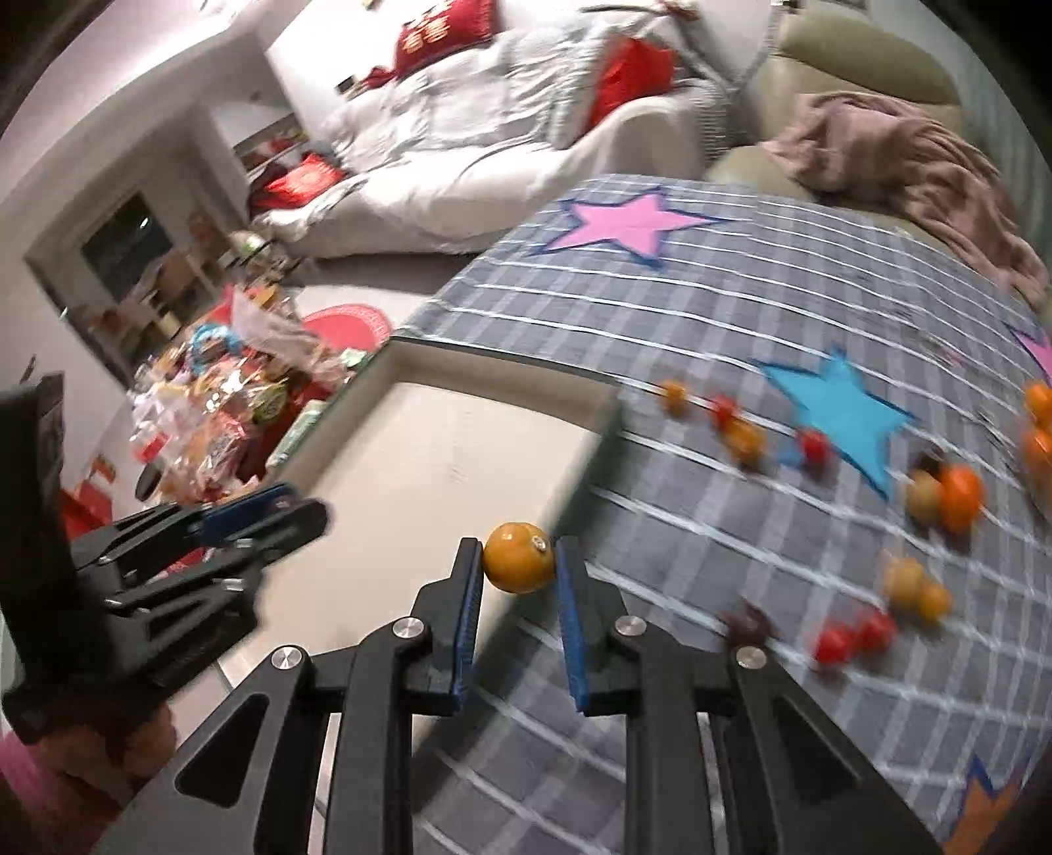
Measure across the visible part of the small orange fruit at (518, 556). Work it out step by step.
Physical span ≈ 2.2 cm
Edges: (518, 522), (518, 594)
Span in pixels = 594 − 522 = 72 px
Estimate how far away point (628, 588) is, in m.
0.19
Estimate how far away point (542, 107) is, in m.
1.13
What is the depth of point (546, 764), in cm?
14.8
